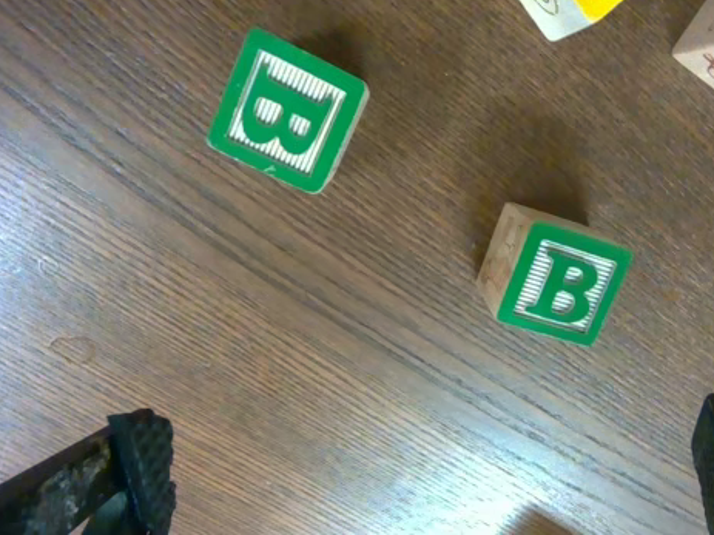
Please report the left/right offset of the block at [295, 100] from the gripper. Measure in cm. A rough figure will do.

Left by 3 cm.

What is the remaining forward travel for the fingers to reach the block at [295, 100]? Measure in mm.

54 mm.

